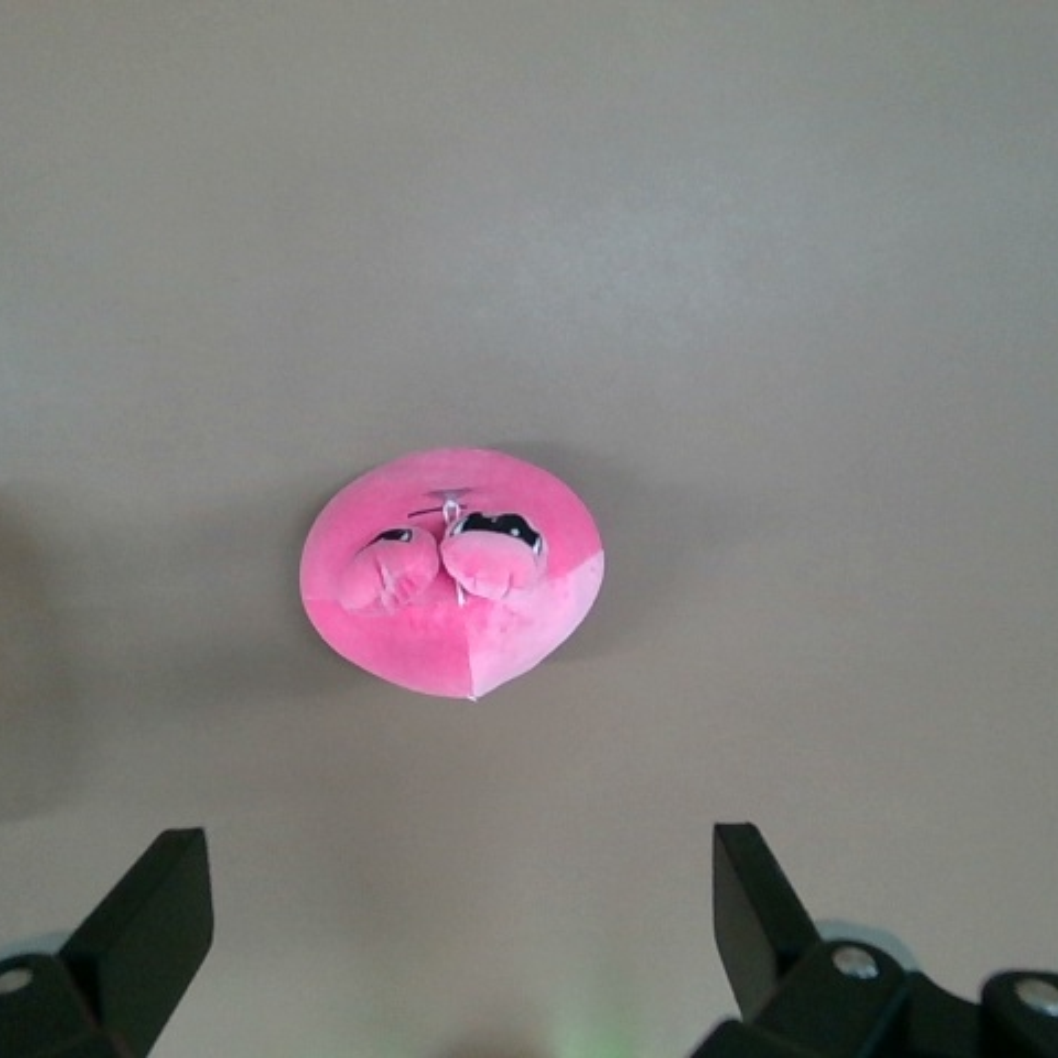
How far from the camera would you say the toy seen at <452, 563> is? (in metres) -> about 0.442m
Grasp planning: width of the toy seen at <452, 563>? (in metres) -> about 0.169m
